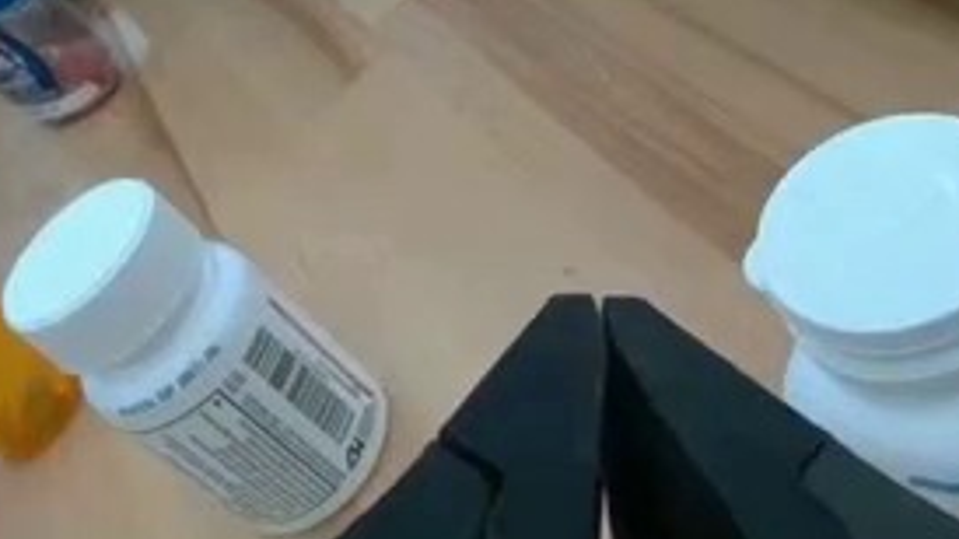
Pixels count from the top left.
Would a 4 in slot accommodate the small white-capped bottle located at x=222, y=379 widthwise?
Answer:
Yes
The small white-capped bottle located at x=222, y=379: how long?
Answer:
4.0 in
What's the distance to the white-capped white bottle located at x=932, y=274 from the camera position?
Answer:
6.0 in
Estimate the white cap located at x=106, y=274's real width, not how big it looks in the image.
Answer:
1.6 in
How far is the white cap located at x=106, y=274 from me, looking through this camera?
Answer:
9.6 in
